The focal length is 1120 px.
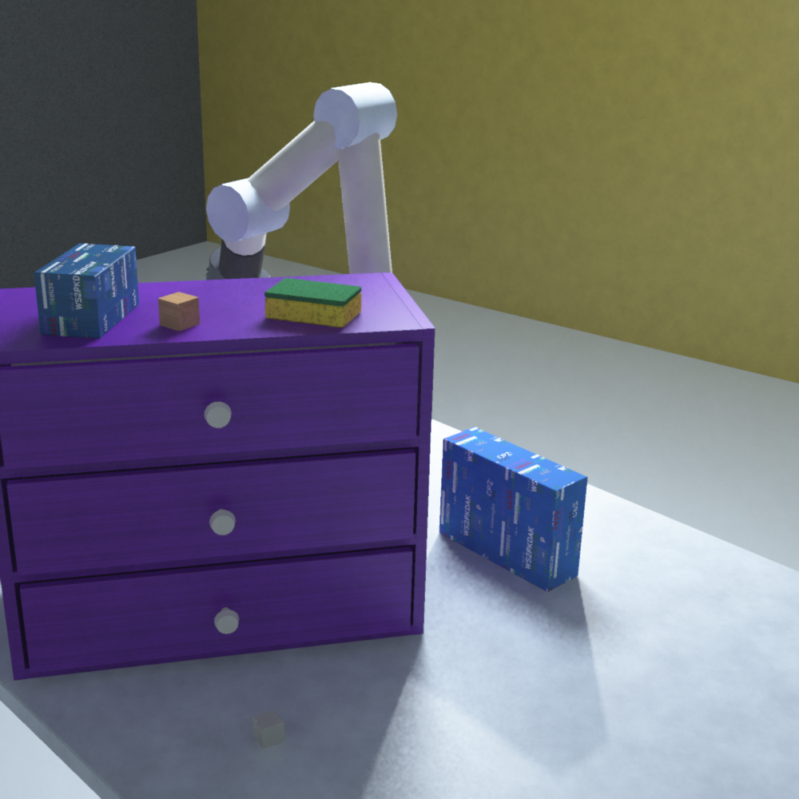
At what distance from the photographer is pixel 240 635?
4.260 ft

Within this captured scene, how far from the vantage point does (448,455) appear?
60.72 inches

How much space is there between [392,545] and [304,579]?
0.110 meters

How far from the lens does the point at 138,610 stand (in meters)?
1.256

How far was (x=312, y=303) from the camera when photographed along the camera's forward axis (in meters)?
1.211

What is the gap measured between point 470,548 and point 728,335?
129.67 inches

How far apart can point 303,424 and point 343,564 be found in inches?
7.31

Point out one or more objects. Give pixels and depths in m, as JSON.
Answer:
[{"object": "sponge", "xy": [312, 302], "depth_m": 1.209}, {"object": "cube", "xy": [179, 311], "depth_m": 1.183}]

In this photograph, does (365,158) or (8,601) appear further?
(365,158)

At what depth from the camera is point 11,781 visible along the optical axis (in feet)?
7.535

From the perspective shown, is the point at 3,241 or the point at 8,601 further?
the point at 3,241

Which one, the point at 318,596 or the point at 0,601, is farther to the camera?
the point at 0,601

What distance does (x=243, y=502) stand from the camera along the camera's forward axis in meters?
1.233

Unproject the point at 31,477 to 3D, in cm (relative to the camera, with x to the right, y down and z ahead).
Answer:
(-42.9, 9.1, 130.7)

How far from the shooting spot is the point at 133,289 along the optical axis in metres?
1.248

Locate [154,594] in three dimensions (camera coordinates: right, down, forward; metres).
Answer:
(-0.274, 0.219, 1.253)

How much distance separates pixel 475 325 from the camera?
16.452ft

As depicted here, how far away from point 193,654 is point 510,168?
12.954 ft
